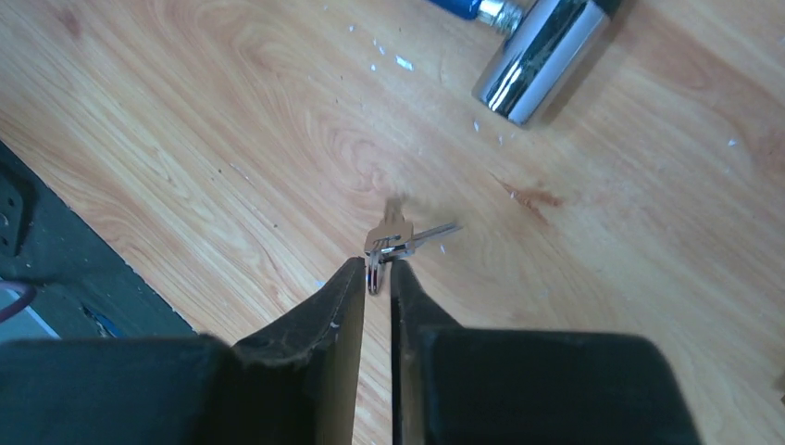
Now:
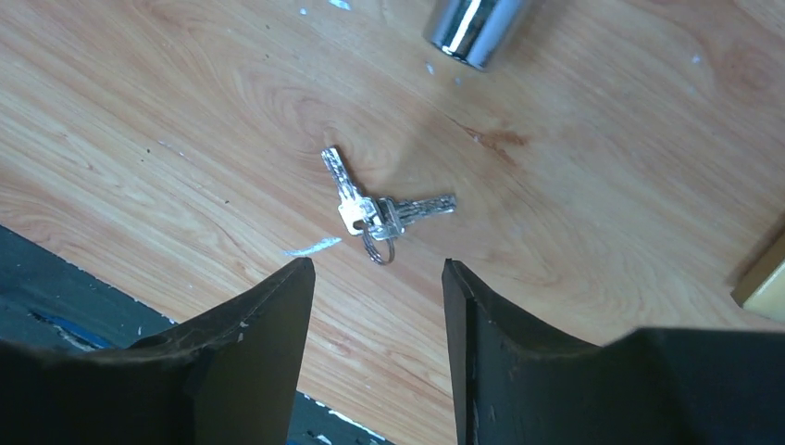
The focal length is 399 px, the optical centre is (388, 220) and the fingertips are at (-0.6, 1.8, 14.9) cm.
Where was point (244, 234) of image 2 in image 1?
[284, 258]
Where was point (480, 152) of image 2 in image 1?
[515, 208]
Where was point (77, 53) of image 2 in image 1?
[186, 84]
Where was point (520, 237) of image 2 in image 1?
[548, 300]
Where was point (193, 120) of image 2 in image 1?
[263, 149]
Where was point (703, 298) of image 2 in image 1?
[748, 400]
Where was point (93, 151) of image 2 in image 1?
[175, 166]
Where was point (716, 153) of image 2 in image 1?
[756, 237]
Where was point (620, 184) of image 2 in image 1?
[654, 257]
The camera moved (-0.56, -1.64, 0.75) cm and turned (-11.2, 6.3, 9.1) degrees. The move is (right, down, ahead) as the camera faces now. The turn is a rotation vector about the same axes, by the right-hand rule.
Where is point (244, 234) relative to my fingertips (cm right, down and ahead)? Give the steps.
Match in image 1: (284, 258)
Lens distortion: small
Without the rotation = (284, 258) rotated by (11.2, -6.3, -9.1) degrees = (237, 200)
Parallax in y = 200 - 234 = -34 px
Pixels from centre = 200 - 220 = -20 px
Depth = (focal length * move down - pixels from centre * move ahead) / parallax = (399 * (-1.64) - (-20) * 0.75) / (-34) = (-654.36 - (-15)) / (-34) = -639.36 / (-34) = 18.8 cm
Right of the camera = (x - centre x) * depth / focal length = (244 - 388) * 18.8 / 399 = -6.8 cm
Down from the camera = (y - centre y) * depth / focal length = (234 - 220) * 18.8 / 399 = 0.7 cm
Offset = (right, down, depth) - fingertips = (-6.8, 0.7, 18.8) - (-0.6, 1.8, 14.9) = (-6.2, -1.1, 3.9) cm
Between the fingers? no
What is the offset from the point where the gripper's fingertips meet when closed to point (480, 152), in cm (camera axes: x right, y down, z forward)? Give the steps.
Match in image 1: (515, 208)
Lens distortion: small
Without the rotation = (515, 208) rotated by (11.2, -6.3, -9.1) degrees = (462, 113)
Parallax in y = 113 - 152 = -39 px
Pixels from centre = 113 - 220 = -107 px
Depth = (focal length * move down - pixels from centre * move ahead) / parallax = (399 * (-1.64) - (-107) * 0.75) / (-39) = (-654.36 - (-80.25)) / (-39) = -574.11 / (-39) = 14.7 cm
Right of the camera = (x - centre x) * depth / focal length = (480 - 388) * 14.7 / 399 = 3.4 cm
Down from the camera = (y - centre y) * depth / focal length = (152 - 220) * 14.7 / 399 = -2.5 cm
Offset = (right, down, depth) - fingertips = (3.4, -2.5, 14.7) - (-0.6, 1.8, 14.9) = (4.0, -4.3, -0.2) cm
Between the fingers? no
